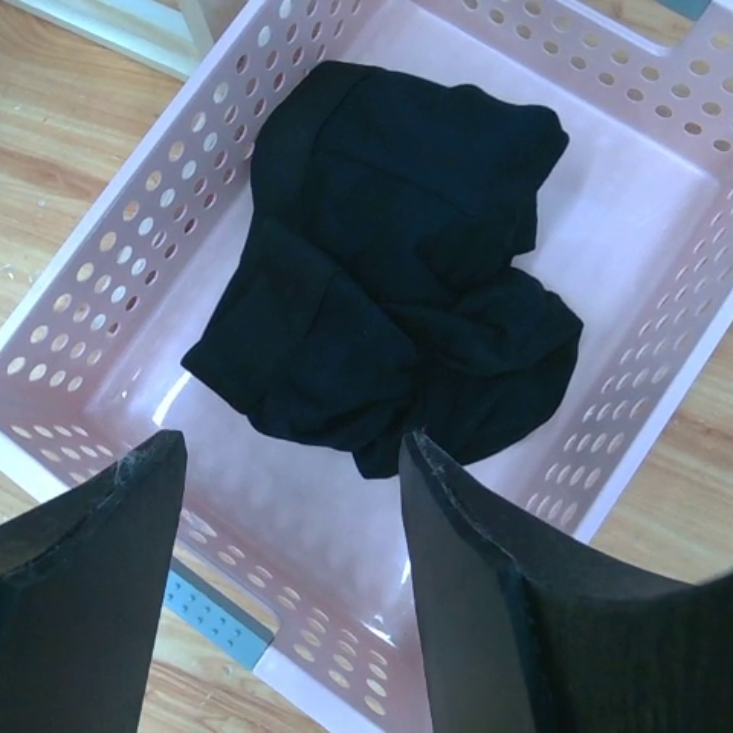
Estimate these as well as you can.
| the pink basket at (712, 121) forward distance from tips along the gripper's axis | 0.180 meters |
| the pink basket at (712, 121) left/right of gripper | right |
